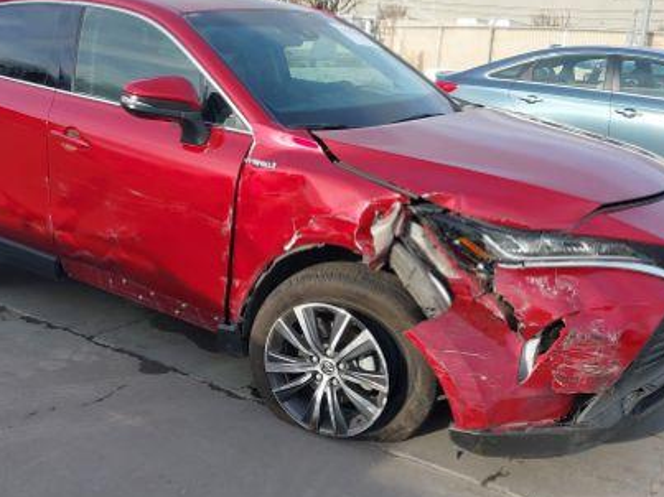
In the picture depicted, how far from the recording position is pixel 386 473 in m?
3.27

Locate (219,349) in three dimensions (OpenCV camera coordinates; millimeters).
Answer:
(-494, 445, 3693)

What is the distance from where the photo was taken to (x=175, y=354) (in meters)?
4.21

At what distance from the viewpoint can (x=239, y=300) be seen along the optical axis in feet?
11.7

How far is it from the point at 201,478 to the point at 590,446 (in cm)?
142

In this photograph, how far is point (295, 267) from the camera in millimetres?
3457

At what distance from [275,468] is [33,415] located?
1086 mm

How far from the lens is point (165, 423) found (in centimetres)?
353

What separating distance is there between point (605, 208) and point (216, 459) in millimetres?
1739

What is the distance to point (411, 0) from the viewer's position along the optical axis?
72761mm

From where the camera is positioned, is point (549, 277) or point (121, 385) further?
point (121, 385)

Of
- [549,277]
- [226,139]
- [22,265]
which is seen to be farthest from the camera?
[22,265]

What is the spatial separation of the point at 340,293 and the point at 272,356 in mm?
472

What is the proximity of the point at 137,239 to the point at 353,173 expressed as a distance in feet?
3.78

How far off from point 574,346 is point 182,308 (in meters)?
1.75

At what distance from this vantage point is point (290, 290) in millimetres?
3358

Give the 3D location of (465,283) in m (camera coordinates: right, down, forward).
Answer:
(0.47, 0.12, 3.00)

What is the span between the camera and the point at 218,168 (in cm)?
349

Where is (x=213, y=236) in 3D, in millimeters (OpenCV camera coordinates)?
(-504, -53, 3551)

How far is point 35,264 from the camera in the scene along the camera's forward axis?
427cm

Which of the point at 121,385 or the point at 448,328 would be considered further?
the point at 121,385

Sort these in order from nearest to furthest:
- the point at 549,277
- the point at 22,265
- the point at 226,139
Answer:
the point at 549,277
the point at 226,139
the point at 22,265

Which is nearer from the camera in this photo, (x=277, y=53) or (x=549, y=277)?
(x=549, y=277)
